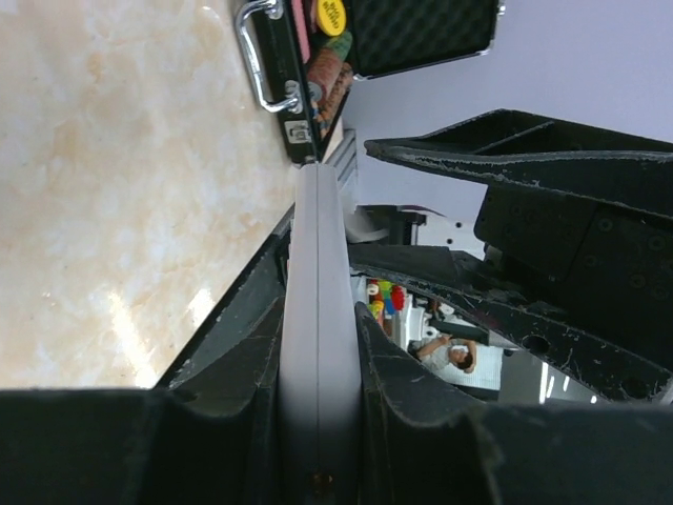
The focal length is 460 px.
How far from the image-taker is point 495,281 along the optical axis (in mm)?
190

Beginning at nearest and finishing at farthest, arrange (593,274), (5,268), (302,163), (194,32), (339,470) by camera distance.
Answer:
(339,470), (593,274), (5,268), (194,32), (302,163)

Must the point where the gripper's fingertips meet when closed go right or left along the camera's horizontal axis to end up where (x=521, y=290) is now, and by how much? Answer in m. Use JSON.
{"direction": "right", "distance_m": 0.081}

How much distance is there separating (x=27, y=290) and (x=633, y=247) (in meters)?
0.263

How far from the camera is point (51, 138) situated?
0.220 metres

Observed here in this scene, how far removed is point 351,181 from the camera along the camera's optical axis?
0.847 m

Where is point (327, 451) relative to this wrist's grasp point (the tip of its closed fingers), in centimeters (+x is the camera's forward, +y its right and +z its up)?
(-6.7, 0.4, -1.7)

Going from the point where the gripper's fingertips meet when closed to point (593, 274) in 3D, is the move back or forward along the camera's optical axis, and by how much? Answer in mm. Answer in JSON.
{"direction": "forward", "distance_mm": 30}

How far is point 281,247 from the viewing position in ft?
1.713

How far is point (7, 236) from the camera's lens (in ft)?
0.662

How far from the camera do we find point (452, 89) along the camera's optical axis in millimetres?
758

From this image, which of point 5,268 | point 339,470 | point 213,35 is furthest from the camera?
point 213,35

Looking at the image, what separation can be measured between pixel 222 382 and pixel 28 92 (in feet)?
0.660

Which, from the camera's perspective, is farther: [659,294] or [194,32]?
[194,32]

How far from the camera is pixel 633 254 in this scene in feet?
0.553

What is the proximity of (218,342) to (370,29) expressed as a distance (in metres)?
0.479

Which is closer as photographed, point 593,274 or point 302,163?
point 593,274

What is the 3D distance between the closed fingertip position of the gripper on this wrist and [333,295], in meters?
0.043

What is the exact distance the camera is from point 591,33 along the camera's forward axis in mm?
668

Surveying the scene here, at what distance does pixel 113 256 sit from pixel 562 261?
0.792 ft

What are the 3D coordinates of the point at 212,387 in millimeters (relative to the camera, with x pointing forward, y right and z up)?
(80, -22, -24)

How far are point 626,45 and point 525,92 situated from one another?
14.2cm

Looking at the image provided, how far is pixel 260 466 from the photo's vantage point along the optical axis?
0.071 metres

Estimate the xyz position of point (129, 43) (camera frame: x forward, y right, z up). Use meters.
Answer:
(0.269, -0.125, 0.127)

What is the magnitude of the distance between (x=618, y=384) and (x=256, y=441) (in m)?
0.144

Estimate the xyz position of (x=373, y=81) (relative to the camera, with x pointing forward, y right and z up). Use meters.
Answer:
(0.784, 0.063, 0.294)

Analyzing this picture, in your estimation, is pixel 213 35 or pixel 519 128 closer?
pixel 519 128
